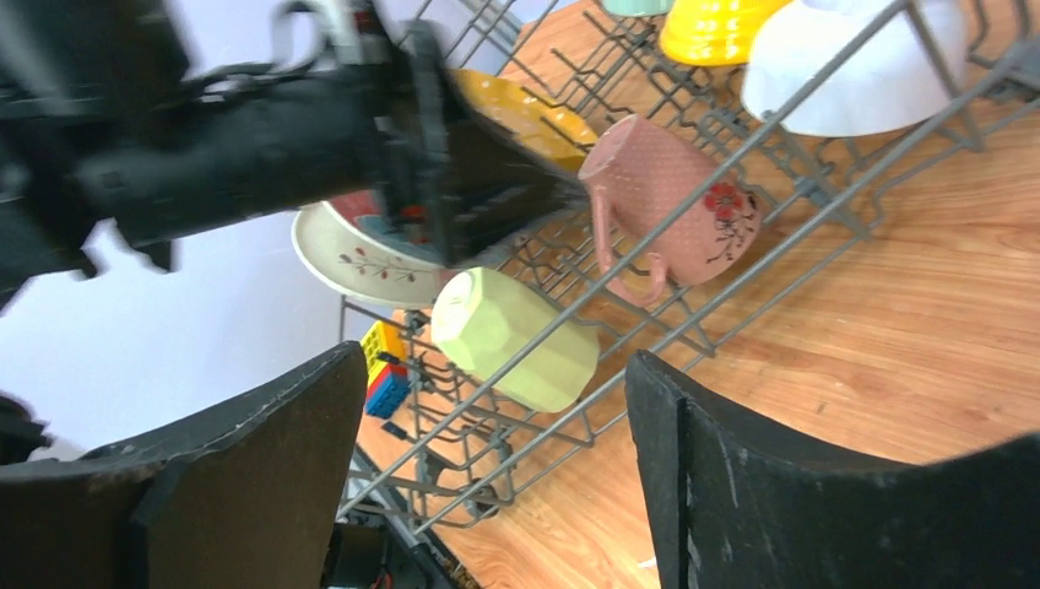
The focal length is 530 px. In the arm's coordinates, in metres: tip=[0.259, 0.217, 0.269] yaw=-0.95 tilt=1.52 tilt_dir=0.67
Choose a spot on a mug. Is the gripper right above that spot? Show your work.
Mug: at (644, 168)
Spot straight below the gripper: (833, 509)
Error right in the image ≈ -0.003 m
Error up in the image ≈ 0.178 m
Image right, in the arm's axes = (cos(yaw), sin(yaw)) = (cos(-0.95), sin(-0.95)) = (0.582, -0.813)
Image up, in the arm's axes = (-sin(yaw), cos(yaw)) = (0.813, 0.582)
Move = error right · image right + error up · image up = -0.003 · (0.582, -0.813) + 0.178 · (0.813, 0.582) = (0.143, 0.106) m
New position = tip + move = (0.259, 0.217) + (0.143, 0.106) = (0.402, 0.323) m
Distance to move = √(0.143² + 0.106²) = 0.178 m
Lined up (within 0.02 m)? 0.178 ≥ 0.02, so no
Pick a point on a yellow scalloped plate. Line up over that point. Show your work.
Yellow scalloped plate: at (518, 109)
Spot straight below the gripper: (833, 509)
Error right in the image ≈ -0.135 m
Error up in the image ≈ 0.393 m
Image right, in the arm's axes = (cos(yaw), sin(yaw)) = (cos(-0.95), sin(-0.95)) = (0.582, -0.813)
Image up, in the arm's axes = (-sin(yaw), cos(yaw)) = (0.813, 0.582)
Move = error right · image right + error up · image up = -0.135 · (0.582, -0.813) + 0.393 · (0.813, 0.582) = (0.241, 0.338) m
New position = tip + move = (0.259, 0.217) + (0.241, 0.338) = (0.500, 0.555) m
Distance to move = √(0.241² + 0.338²) = 0.415 m
Lined up already (within 0.02 m)? 0.415 ≥ 0.02, so no
